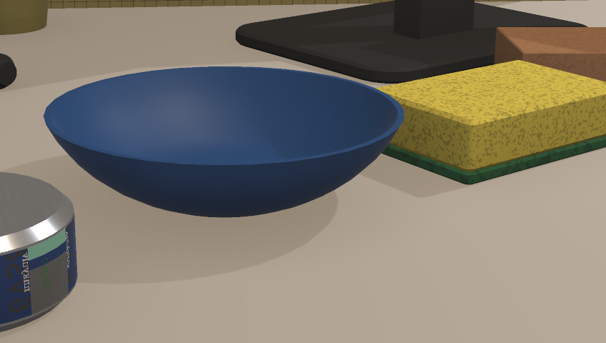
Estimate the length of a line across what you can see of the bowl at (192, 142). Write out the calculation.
True span ≈ 14.1 cm
Opposite edges: (57, 142), (389, 142)
Span in the image = 389 − 57 = 332 px
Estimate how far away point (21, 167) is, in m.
0.585
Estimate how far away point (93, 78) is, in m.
0.752
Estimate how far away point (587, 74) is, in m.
0.699
